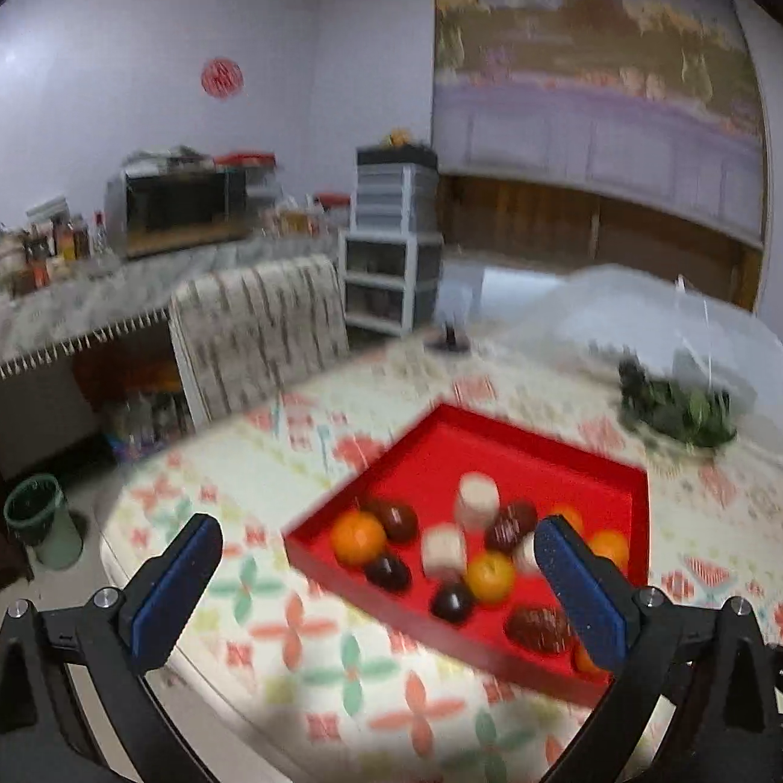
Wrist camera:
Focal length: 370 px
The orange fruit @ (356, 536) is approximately four centimetres in width.
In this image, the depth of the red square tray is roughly thirty-eight centimetres.
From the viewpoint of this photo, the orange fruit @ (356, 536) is twenty-three centimetres away.
